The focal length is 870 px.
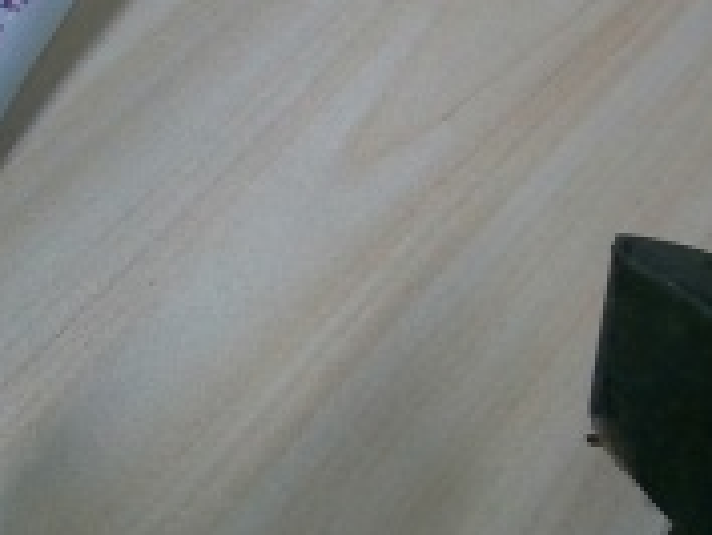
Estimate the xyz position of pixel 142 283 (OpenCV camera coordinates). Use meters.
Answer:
(-0.032, 0.002, 0.126)

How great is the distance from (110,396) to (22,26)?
0.06 metres

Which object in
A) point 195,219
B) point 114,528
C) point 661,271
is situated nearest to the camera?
point 661,271

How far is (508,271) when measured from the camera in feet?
0.45

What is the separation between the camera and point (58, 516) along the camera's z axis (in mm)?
111

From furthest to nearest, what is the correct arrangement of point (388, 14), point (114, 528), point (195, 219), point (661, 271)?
point (388, 14) > point (195, 219) > point (114, 528) > point (661, 271)

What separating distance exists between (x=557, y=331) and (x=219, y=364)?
0.05 m

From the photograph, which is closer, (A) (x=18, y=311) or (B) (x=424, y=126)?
(A) (x=18, y=311)

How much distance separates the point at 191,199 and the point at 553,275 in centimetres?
5.6

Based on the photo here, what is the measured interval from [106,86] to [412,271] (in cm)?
5.8

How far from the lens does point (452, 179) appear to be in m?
0.14

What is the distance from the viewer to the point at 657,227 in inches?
5.65

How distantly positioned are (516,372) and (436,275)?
0.70 inches

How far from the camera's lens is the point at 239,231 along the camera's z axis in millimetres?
132

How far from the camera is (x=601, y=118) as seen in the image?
151 millimetres

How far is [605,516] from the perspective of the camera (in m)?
0.12

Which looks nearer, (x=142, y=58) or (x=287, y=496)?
(x=287, y=496)

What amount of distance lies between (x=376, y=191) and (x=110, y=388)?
51 mm

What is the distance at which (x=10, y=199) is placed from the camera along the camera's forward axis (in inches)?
5.05

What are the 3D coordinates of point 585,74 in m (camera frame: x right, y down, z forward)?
(0.038, -0.033, 0.154)

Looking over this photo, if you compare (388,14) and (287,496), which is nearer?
(287,496)

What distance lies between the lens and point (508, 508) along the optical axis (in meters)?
0.12

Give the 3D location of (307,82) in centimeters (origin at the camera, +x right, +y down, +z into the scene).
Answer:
(-0.8, -3.1, 14.5)
